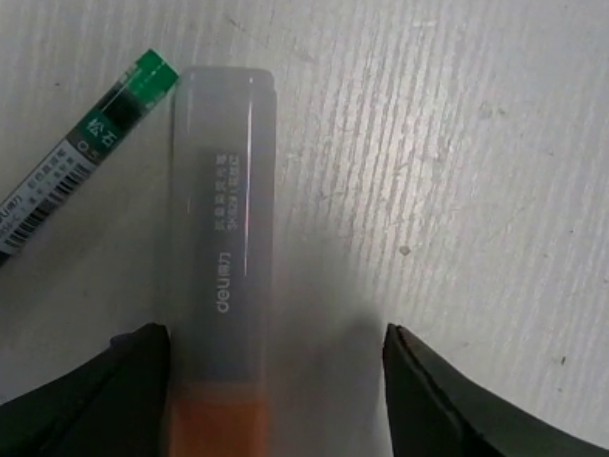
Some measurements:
**Is point column 175, row 256 less than 11 centimeters away from where the picture was taken?**
No.

**depth from camera for point column 8, row 20
Report lengths in centimetres. Digits only.**
14.5

**Give the depth of point column 439, row 299 relative to the camera. Report lengths in centimetres. Digits only.**
15.9

**what is distance of point column 375, row 203 to the camera
Report lengths in centimetres. Digits only.**
15.6

**How much distance separates the camera from point column 53, row 62 in centimetres? Digits only.**
14.6

